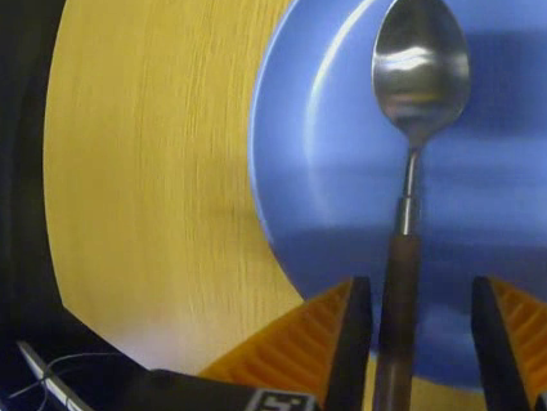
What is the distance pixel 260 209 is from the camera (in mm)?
167

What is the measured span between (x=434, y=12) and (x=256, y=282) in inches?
6.63

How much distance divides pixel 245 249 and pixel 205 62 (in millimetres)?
116

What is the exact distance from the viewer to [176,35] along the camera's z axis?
239 mm

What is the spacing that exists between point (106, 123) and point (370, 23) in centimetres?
22.5

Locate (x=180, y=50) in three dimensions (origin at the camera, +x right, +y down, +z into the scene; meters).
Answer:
(-0.061, -0.100, 0.237)

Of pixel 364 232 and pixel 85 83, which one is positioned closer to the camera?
pixel 364 232

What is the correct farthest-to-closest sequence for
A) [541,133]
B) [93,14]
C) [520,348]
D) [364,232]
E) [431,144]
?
[93,14], [364,232], [431,144], [541,133], [520,348]

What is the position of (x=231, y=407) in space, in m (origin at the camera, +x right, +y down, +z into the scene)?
(-0.013, 0.047, 0.077)

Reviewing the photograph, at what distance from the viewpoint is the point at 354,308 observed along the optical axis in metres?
0.129

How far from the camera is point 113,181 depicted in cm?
29.7

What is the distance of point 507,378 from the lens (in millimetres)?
82

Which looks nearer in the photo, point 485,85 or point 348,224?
point 485,85

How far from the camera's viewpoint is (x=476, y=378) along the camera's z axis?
0.135m

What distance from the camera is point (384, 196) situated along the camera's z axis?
0.521 ft

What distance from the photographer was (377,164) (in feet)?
0.520

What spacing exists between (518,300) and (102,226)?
29.5 cm

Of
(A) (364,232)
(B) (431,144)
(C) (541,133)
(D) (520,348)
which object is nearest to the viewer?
(D) (520,348)

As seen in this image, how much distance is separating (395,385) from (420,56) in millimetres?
131

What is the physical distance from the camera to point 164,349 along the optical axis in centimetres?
29.8

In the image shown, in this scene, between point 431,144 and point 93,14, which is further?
point 93,14

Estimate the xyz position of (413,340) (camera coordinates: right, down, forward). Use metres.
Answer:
(0.044, 0.056, 0.137)

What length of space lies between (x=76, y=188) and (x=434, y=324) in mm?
309
